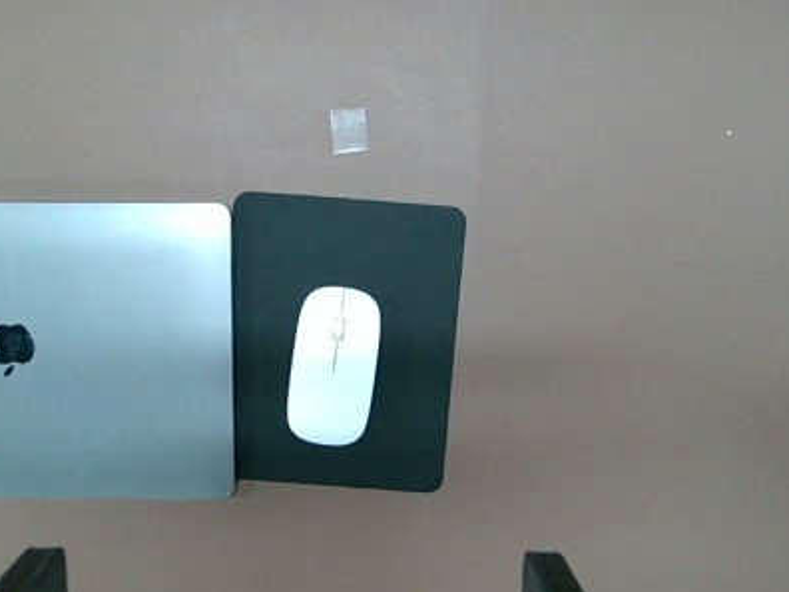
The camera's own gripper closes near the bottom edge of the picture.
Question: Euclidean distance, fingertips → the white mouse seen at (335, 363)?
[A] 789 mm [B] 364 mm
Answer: B

